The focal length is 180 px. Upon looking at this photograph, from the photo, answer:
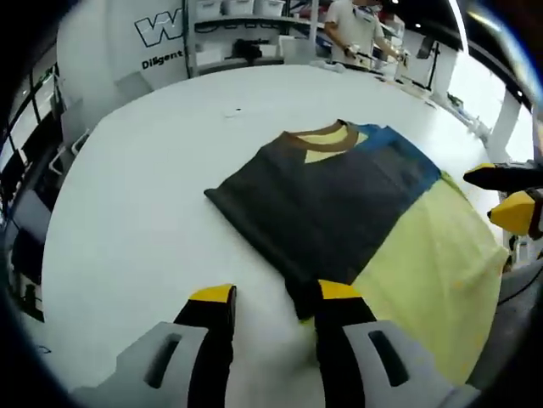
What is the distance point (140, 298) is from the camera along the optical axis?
0.11 meters

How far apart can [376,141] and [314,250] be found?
0.746 feet

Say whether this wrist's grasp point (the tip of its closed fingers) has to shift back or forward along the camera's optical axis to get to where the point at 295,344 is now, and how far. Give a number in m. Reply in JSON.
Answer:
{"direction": "back", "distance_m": 0.027}

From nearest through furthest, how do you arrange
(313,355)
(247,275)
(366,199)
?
1. (313,355)
2. (247,275)
3. (366,199)

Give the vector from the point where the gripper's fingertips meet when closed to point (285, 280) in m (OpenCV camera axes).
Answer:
(0.010, 0.007, 0.001)

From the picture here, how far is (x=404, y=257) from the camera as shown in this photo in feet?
0.44

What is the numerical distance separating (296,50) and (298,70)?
4.986 ft

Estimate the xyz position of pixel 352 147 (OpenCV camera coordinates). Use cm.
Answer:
(11.1, -8.1, 23.4)

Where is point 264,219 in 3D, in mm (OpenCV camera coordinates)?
(-10, 14, 155)

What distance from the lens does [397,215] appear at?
0.533 feet

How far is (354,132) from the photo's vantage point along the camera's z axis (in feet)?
0.87

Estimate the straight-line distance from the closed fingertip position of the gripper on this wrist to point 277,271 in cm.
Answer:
1.0

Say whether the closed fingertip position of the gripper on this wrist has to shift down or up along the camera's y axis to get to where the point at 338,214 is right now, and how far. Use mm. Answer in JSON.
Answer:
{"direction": "up", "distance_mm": 41}

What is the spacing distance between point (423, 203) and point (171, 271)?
29.2 centimetres

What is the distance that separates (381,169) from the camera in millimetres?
206

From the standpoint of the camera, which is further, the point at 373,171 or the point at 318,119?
the point at 318,119

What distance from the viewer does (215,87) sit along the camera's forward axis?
450 millimetres

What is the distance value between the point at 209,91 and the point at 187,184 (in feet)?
1.32

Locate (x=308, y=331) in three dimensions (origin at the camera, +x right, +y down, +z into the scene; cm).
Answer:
(2.3, 9.0, 10.2)

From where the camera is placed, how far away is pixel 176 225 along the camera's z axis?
0.508ft

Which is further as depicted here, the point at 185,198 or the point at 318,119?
the point at 318,119

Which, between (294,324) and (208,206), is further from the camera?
(208,206)

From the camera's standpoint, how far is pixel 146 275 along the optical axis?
0.396 ft

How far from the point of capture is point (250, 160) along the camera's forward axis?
0.691 feet

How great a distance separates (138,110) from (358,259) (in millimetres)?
692

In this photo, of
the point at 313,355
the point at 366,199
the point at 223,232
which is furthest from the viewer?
the point at 366,199

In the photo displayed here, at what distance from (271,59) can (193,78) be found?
4.920ft
